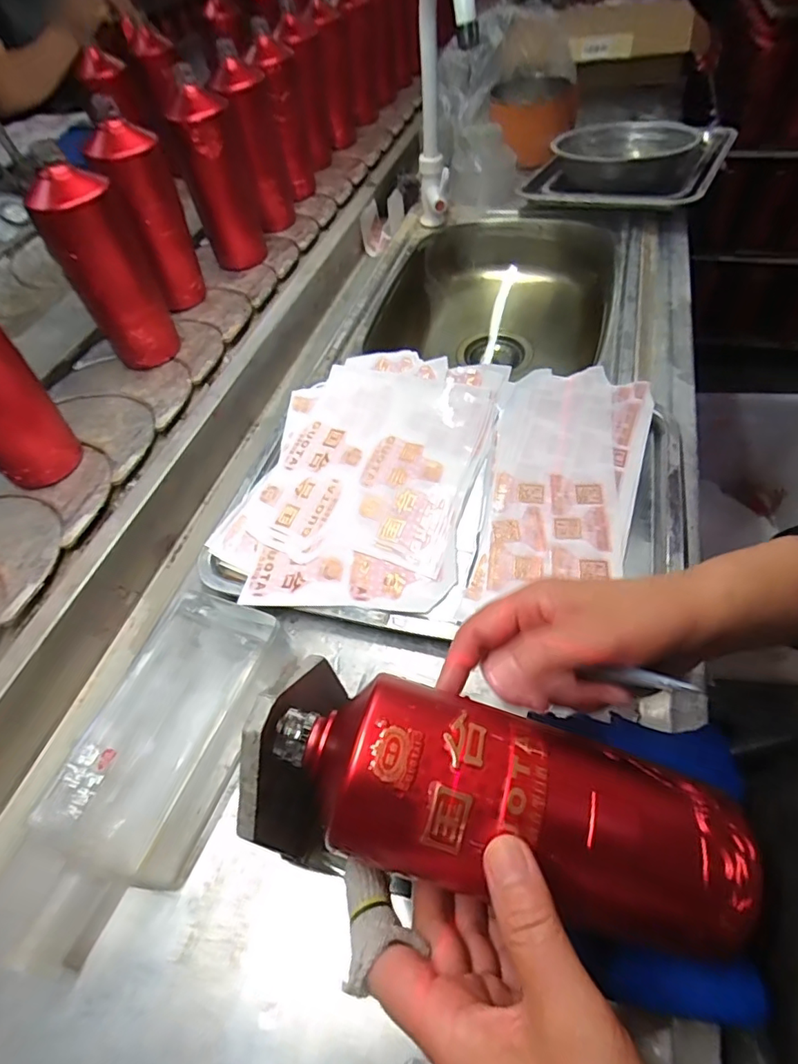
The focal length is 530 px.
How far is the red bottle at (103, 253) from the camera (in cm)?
57.0
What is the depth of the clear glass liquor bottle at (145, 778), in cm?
34.9
